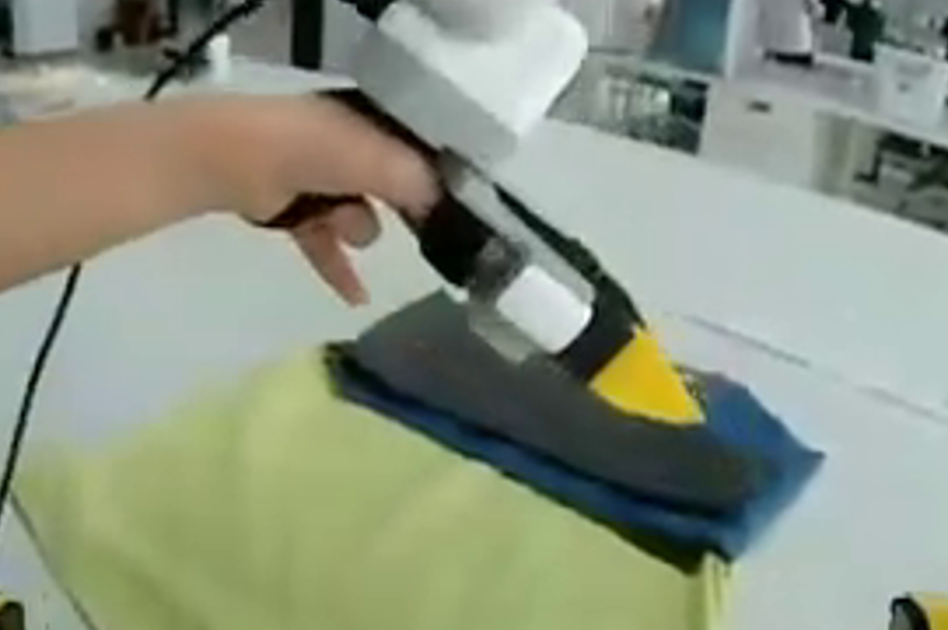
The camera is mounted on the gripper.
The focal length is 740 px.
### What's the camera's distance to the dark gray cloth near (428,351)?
21.3 in

